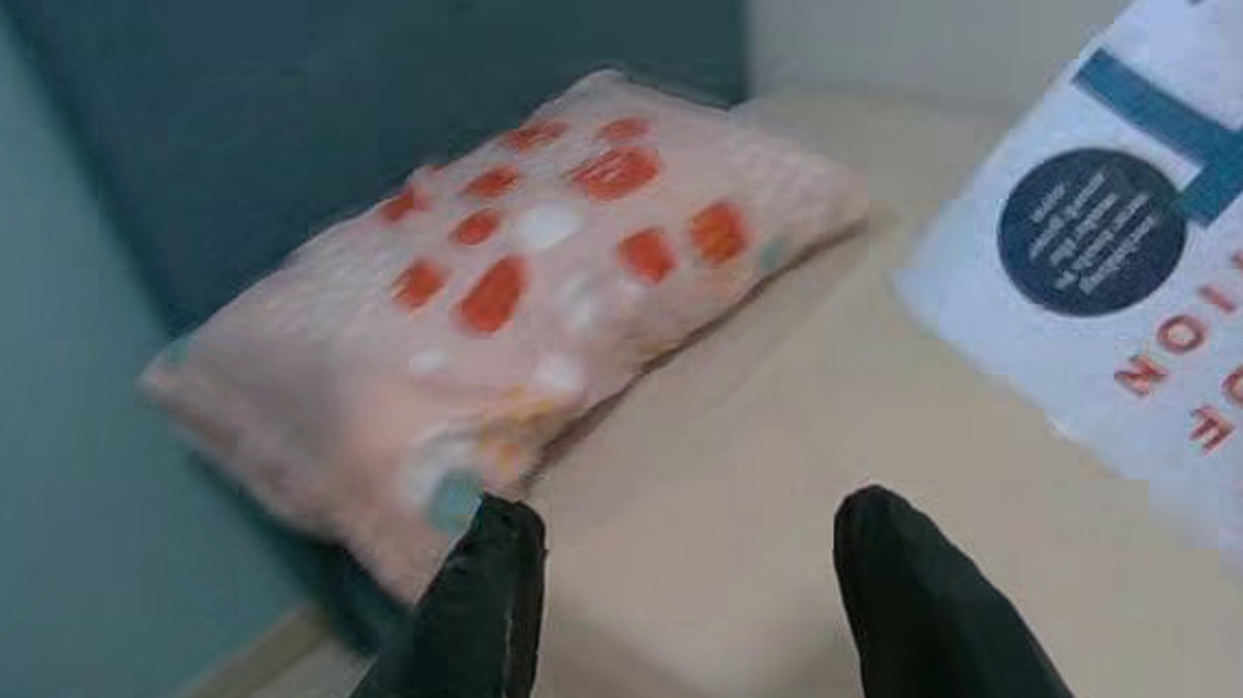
1. What's the distance to the pillow seen at x=397, y=377 from the camera position, in centimetres? Roughly is fine.
Roughly 64 cm.
2. Estimate the physical length of the pillow seen at x=397, y=377 from the picture. Measure in centimetres. Roughly is fine.
Roughly 56 cm.
